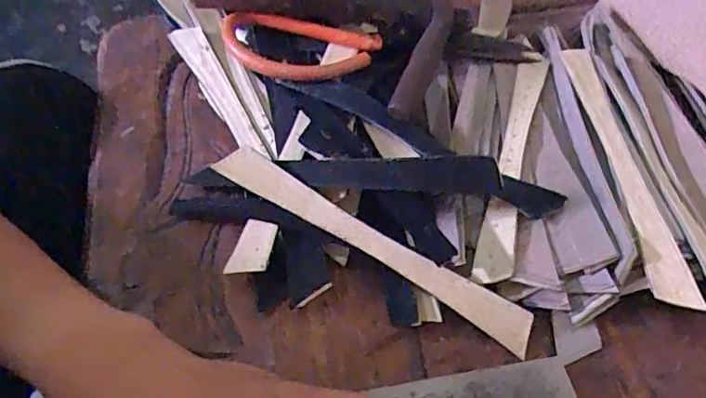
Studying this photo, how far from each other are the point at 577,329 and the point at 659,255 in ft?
0.182

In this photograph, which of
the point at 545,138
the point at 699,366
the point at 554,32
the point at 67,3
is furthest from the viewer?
the point at 67,3

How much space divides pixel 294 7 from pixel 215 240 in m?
0.151

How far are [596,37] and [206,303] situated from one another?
12.66 inches

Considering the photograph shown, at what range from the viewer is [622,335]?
0.300 metres

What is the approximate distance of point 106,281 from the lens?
319mm

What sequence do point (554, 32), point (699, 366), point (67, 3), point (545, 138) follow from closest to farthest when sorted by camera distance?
point (699, 366)
point (545, 138)
point (554, 32)
point (67, 3)

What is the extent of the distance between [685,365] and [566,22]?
0.265 m

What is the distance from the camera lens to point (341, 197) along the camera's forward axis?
31.2 cm

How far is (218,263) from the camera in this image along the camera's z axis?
0.317 m

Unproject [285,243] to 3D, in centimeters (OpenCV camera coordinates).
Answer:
(-3.7, 2.4, 31.1)

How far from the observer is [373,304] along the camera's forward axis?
0.306m

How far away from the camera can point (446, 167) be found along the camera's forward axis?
29.4cm

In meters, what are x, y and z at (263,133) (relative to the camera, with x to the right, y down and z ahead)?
(-0.055, -0.040, 0.348)

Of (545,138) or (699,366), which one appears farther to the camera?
(545,138)

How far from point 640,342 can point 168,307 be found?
0.252m

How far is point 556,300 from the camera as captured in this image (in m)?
0.298

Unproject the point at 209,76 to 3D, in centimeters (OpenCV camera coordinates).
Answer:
(-9.2, -7.8, 36.5)

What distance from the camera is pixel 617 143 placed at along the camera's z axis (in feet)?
1.102

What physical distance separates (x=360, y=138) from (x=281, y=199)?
0.193 feet

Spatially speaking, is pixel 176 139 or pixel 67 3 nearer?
pixel 176 139

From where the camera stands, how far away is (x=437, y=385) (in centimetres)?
27.1

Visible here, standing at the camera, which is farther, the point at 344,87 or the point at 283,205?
the point at 344,87
